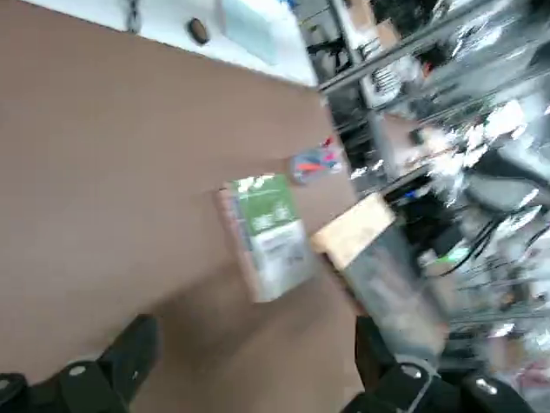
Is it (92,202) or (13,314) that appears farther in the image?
(92,202)

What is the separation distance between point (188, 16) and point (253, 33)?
0.245m

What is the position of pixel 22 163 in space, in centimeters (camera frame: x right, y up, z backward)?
(-30.1, 5.1, -39.9)

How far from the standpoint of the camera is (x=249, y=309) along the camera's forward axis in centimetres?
62.5

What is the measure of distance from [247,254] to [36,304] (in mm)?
339

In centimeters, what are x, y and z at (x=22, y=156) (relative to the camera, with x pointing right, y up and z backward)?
(-30.2, 6.0, -40.1)

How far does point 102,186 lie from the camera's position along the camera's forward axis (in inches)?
18.45

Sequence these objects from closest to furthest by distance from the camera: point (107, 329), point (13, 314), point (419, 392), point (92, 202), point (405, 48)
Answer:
point (419, 392) < point (13, 314) < point (107, 329) < point (92, 202) < point (405, 48)

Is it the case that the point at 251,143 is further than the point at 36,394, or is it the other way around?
the point at 251,143

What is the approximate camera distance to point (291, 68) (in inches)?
40.98

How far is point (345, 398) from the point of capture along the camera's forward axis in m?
0.782

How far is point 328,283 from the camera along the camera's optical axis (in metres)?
0.867

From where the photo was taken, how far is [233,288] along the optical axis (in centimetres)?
60.9

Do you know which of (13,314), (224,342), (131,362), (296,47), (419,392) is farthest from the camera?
(296,47)

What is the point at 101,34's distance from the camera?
0.536 m

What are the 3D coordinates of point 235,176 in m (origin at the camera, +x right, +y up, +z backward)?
(-0.081, 0.063, -0.700)

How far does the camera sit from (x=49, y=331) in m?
0.373

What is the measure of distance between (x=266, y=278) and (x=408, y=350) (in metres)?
0.268

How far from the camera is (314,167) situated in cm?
88.9

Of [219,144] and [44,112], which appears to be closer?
[44,112]

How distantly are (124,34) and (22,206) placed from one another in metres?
0.349

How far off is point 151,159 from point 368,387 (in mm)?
508

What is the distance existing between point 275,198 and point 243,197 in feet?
0.303
